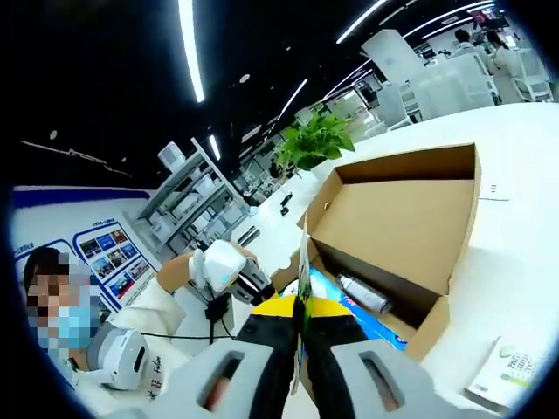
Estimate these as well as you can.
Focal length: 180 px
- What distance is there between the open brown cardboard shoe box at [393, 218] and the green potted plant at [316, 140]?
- 57 cm
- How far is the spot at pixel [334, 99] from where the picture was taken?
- 458 cm
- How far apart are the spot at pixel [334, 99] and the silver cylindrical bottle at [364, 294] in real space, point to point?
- 562 cm
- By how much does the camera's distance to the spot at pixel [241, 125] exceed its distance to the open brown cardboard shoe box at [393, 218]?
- 433 cm
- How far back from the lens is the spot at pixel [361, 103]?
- 440 cm
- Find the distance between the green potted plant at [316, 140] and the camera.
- 71 cm
